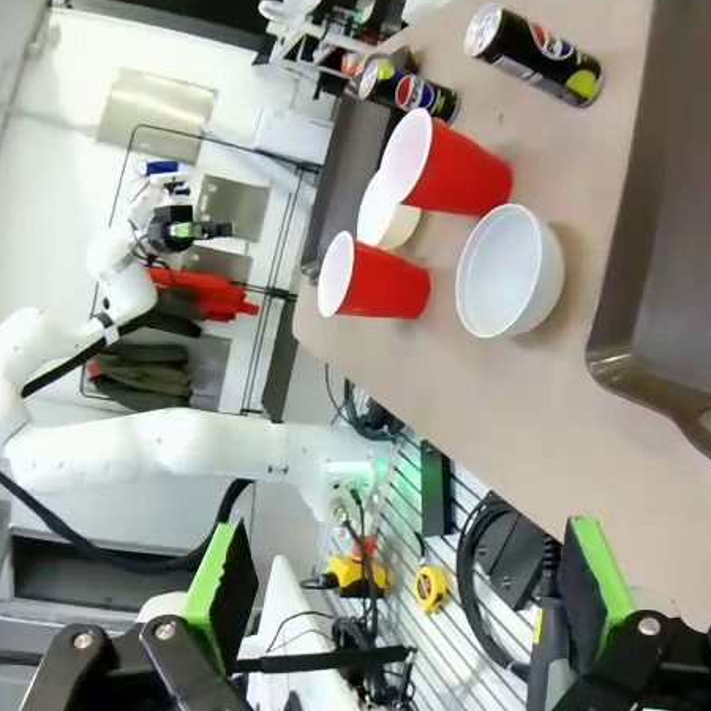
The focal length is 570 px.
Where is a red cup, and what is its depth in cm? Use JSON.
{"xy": [367, 282], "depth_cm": 60.3}
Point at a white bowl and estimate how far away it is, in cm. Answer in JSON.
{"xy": [511, 270], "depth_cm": 48.9}
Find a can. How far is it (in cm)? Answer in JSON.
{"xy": [504, 40], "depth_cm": 38.6}
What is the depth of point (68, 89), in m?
3.441
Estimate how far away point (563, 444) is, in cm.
42.3
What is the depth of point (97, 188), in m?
3.740
